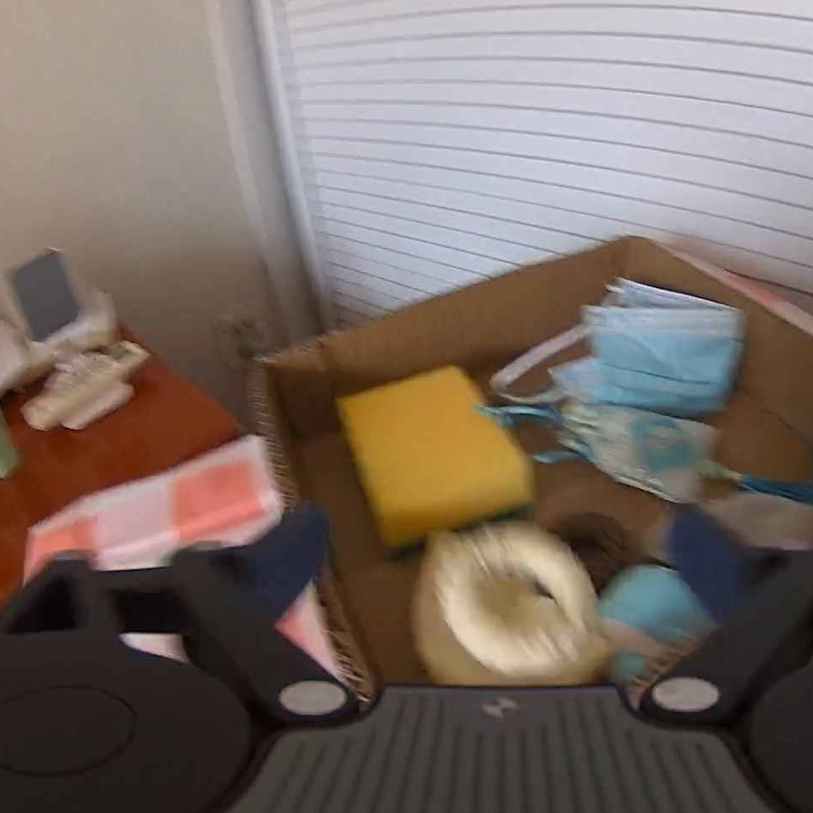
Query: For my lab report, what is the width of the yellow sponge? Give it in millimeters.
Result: Roughly 68 millimetres
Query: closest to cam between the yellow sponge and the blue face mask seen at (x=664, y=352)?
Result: The yellow sponge
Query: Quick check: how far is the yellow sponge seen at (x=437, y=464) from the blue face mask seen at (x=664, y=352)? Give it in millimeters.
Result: Roughly 132 millimetres
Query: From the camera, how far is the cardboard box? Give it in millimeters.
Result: Roughly 300 millimetres
